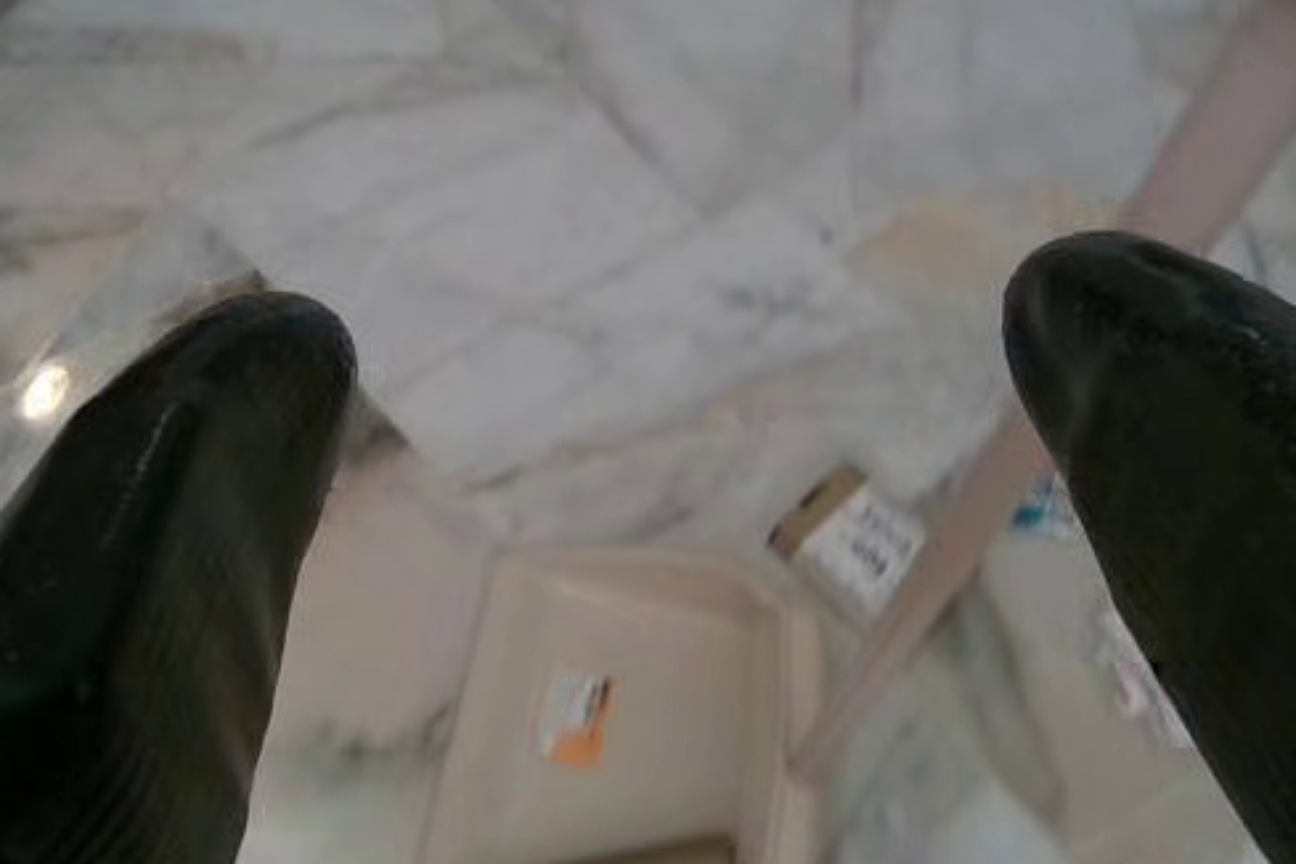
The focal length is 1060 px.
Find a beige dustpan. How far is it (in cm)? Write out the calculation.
Pixel: (708, 658)
Edges: (451, 744), (794, 776)
Size in pixels = √((794 − 451)² + (776 − 744)²) = 344 px
Physical size ≈ 24.3 cm
Depth = focal length × physical size ÷ size in pixels = 1060 × 24.3 ÷ 344 = 74.9 cm
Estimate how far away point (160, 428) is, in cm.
7.2
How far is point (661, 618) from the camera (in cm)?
82.4
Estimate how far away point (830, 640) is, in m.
0.822
